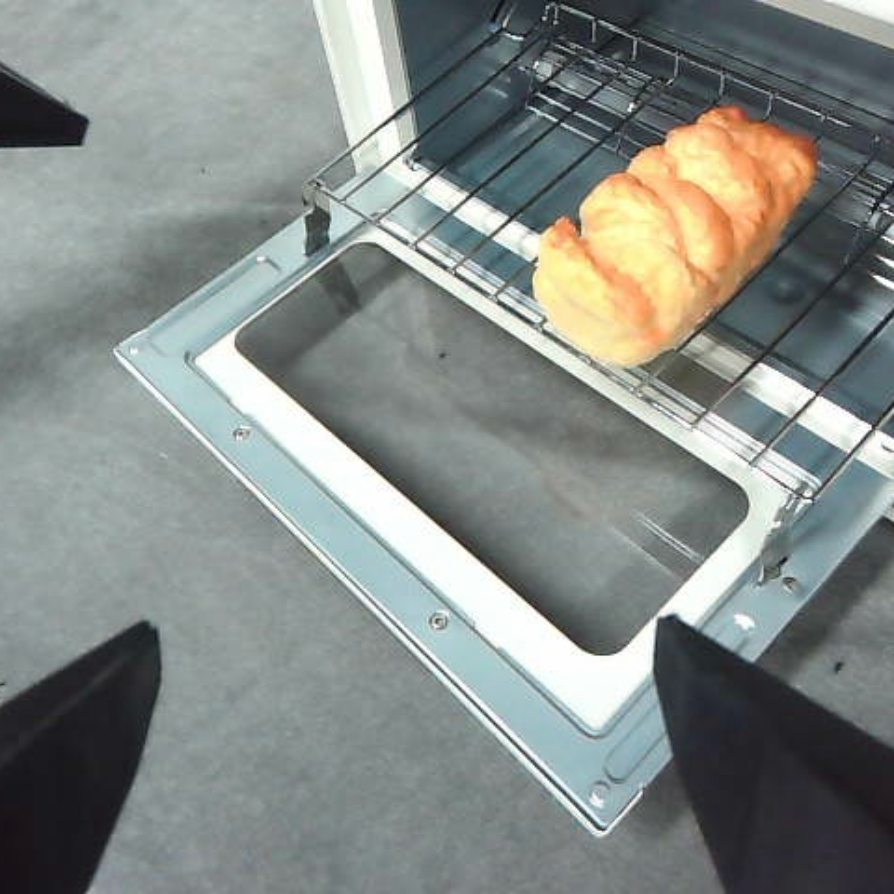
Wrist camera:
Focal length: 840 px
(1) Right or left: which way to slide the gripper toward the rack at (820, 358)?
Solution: right
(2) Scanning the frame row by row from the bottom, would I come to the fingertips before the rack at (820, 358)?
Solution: yes
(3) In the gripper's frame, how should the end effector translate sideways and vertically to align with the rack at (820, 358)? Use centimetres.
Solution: right 17.5 cm / down 2.3 cm
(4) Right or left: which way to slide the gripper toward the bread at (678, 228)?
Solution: right
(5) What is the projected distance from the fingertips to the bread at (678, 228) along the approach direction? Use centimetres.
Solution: ~17.9 cm
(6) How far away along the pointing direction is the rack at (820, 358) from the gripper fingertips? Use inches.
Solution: ~9.5 in
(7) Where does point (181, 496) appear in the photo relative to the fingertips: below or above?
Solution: above
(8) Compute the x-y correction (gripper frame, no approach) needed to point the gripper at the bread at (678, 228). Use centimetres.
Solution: right 8.9 cm / up 3.8 cm
